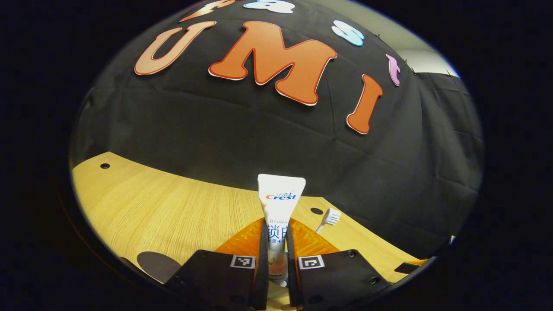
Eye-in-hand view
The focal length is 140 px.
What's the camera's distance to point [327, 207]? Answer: 0.575 m.
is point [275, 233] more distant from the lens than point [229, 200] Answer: No.
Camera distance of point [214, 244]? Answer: 0.227 m.
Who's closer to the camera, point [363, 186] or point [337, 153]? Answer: Point [337, 153].
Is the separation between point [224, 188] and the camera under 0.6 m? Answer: Yes.
